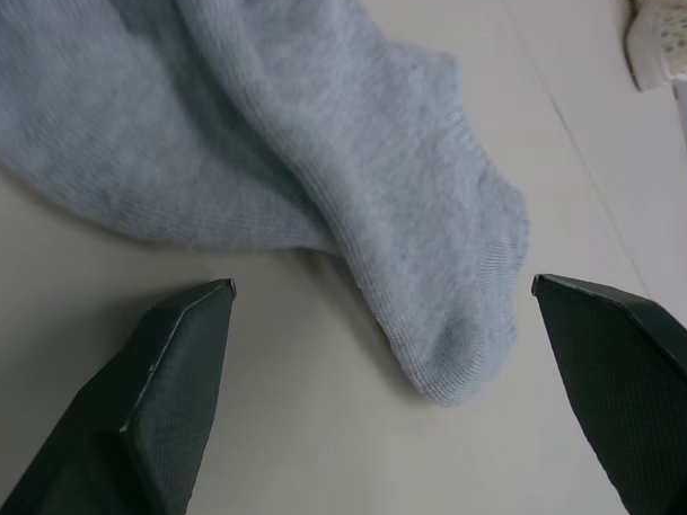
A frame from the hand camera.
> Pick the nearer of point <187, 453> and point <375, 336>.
point <187, 453>
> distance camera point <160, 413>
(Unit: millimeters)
62
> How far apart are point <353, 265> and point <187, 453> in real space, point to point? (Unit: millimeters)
65
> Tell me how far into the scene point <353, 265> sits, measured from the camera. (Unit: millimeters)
120
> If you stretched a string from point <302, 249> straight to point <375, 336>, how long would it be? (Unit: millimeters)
38
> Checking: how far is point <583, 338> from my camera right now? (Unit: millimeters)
82
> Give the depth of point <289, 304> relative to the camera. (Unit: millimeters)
114
